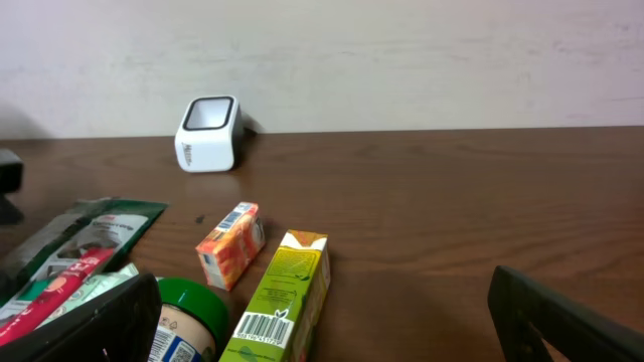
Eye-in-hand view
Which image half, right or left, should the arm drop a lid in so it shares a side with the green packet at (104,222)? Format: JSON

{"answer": "left"}

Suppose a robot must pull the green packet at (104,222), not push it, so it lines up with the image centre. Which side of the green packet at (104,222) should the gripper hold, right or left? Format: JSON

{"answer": "right"}

